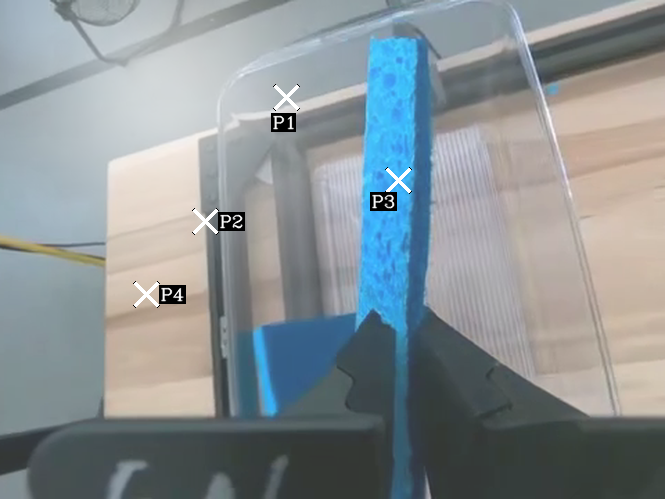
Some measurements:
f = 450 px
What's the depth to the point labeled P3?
~97 millimeters
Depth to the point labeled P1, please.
~312 millimeters
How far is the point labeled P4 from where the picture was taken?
~360 millimeters
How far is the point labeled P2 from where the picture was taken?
~337 millimeters
